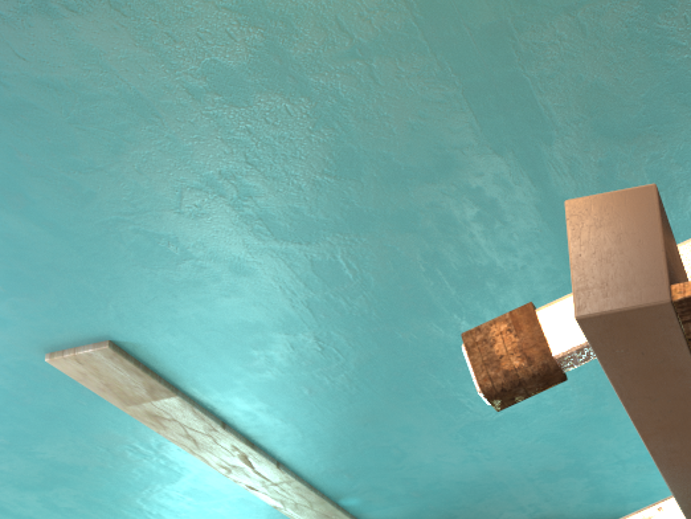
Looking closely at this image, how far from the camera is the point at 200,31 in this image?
447 centimetres

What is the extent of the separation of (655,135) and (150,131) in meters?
1.99

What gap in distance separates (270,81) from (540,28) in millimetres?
1033

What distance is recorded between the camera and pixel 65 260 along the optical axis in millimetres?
5698

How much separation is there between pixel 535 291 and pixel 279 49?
1.96 metres

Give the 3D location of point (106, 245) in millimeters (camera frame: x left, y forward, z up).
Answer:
(998, 5591, 38)

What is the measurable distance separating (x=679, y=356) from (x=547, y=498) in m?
6.33

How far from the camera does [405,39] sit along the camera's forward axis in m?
4.42

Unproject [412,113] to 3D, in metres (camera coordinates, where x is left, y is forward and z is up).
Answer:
(-0.26, 4.75, 0.58)

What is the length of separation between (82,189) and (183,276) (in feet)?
2.28

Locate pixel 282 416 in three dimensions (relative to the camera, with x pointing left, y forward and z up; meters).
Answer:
(0.35, 7.01, -0.92)

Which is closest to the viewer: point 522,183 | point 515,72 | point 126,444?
point 515,72

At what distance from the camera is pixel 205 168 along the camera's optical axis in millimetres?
5107

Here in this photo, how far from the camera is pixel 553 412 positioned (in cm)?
698

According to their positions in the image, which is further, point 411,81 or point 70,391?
point 70,391

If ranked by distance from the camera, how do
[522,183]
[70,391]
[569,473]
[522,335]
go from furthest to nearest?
1. [569,473]
2. [70,391]
3. [522,183]
4. [522,335]

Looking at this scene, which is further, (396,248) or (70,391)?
(70,391)

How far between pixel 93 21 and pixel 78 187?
0.96 metres

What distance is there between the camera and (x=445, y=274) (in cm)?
571

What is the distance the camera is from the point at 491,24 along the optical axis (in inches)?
170

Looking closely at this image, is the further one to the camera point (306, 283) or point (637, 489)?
point (637, 489)

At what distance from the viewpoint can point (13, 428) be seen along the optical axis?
23.4 ft

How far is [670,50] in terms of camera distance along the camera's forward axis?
14.3 ft
